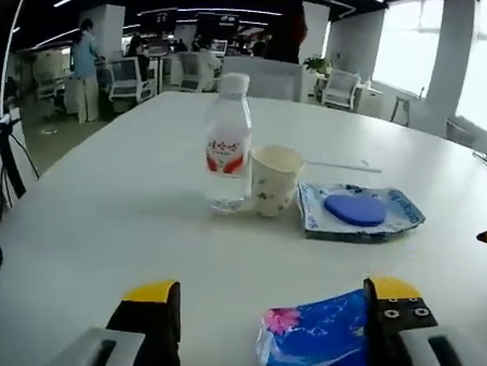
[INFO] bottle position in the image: x=229, y=143
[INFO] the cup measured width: 2.2 inches
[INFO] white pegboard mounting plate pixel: not found
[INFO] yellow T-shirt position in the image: not in frame
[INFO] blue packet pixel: x=316, y=356
